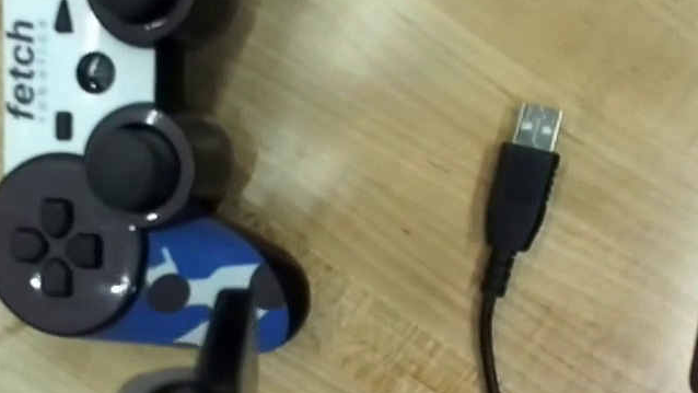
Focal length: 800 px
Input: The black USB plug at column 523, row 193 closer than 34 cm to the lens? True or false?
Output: true
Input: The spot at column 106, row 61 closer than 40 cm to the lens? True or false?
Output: true
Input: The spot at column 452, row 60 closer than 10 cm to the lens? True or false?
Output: false
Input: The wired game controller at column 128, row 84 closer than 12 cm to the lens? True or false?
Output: false
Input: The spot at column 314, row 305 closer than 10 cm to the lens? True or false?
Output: false
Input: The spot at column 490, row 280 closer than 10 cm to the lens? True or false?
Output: false
